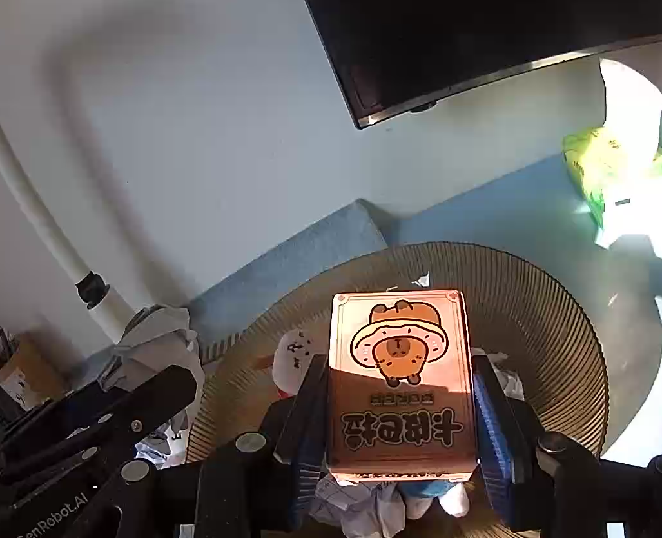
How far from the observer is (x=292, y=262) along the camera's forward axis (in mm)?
482

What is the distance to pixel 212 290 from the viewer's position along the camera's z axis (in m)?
0.512

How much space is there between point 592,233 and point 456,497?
0.291 m

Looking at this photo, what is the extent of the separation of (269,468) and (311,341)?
214mm

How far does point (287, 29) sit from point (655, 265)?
42.8cm

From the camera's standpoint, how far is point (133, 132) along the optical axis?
396mm

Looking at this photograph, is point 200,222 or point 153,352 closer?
point 153,352

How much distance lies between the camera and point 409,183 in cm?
47.2

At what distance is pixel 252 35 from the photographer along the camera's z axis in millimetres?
360

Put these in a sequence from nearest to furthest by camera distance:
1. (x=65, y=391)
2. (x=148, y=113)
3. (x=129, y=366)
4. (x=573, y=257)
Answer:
(x=129, y=366) → (x=573, y=257) → (x=148, y=113) → (x=65, y=391)

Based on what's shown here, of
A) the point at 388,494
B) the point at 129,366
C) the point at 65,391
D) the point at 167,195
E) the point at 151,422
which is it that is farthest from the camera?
the point at 65,391

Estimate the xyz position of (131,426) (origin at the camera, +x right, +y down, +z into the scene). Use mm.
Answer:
(-81, 61, 135)

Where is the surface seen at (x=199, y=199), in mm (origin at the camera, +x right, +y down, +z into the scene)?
(-157, -81, 449)

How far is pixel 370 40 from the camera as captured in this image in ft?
0.949

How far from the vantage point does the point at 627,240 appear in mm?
303

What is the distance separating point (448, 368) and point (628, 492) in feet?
0.196

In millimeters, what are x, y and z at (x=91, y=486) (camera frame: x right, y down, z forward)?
(-82, 69, 98)

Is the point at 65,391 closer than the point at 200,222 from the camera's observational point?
No

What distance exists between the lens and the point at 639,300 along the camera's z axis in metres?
0.252

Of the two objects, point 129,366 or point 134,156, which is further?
point 134,156

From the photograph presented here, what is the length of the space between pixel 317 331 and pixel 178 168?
0.846ft

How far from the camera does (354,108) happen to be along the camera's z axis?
32.1 cm

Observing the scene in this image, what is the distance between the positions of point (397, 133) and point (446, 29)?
160mm
